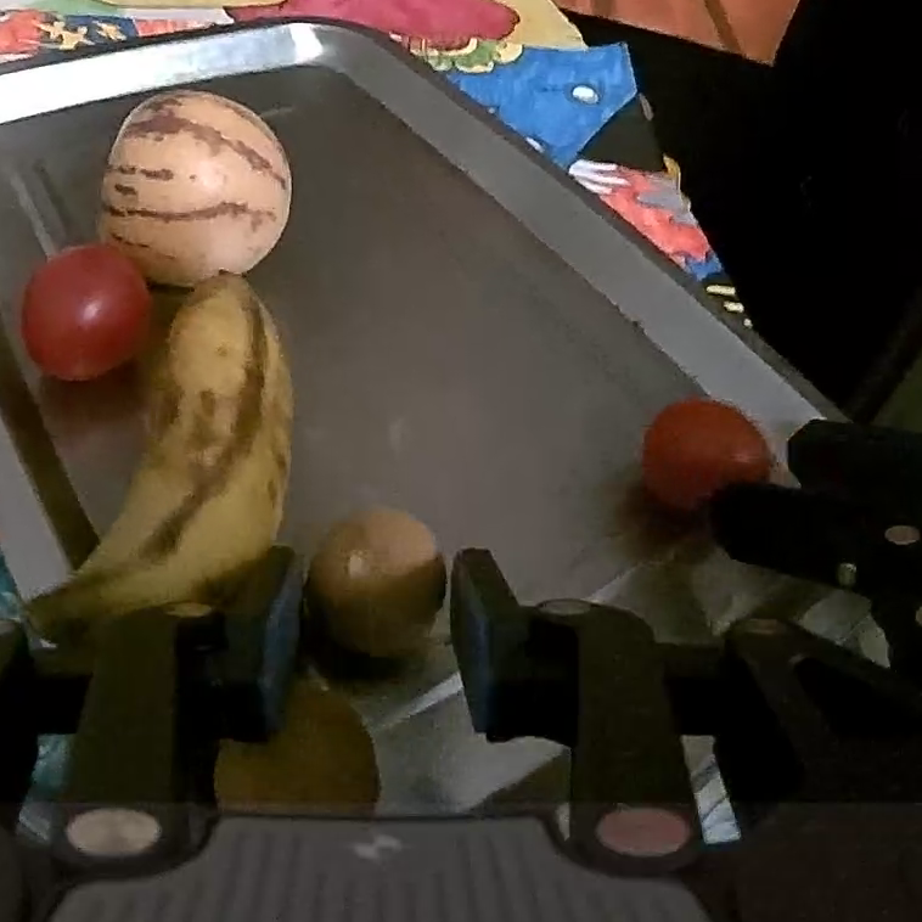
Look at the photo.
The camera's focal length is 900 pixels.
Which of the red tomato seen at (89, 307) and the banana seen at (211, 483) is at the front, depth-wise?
The banana, I think.
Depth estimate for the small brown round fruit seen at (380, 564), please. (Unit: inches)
Roughly 5.9 inches.
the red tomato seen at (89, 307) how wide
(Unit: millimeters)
Just about 31 millimeters.
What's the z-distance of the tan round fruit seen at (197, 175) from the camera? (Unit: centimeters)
Depth: 20.9 centimeters.
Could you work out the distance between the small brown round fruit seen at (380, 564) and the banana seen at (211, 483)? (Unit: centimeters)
My estimate is 3.3 centimeters.
